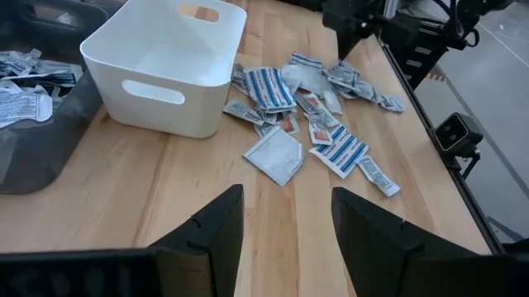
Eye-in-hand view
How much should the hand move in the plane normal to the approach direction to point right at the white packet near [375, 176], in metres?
Shift 0.123 metres to the right and 0.085 metres down.

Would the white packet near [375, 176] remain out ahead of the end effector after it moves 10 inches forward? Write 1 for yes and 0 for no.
0

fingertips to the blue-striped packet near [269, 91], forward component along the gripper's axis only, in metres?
It's 0.269 metres.

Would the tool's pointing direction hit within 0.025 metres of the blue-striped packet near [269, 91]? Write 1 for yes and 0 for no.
1

